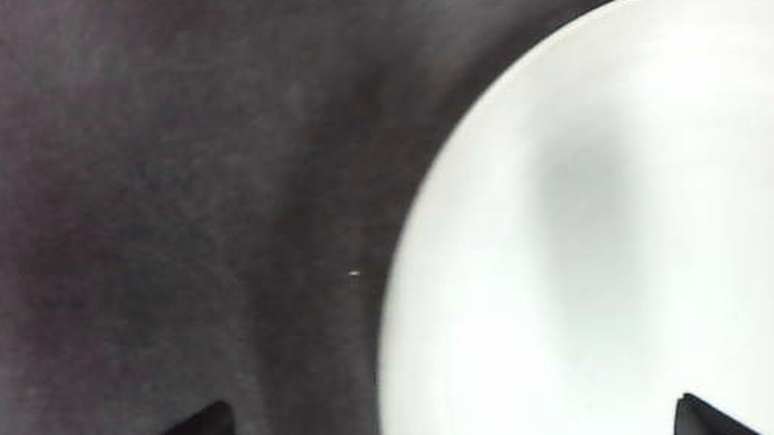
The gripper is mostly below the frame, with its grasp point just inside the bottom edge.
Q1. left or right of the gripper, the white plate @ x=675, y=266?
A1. right

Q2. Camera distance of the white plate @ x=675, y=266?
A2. approximately 19.8 centimetres

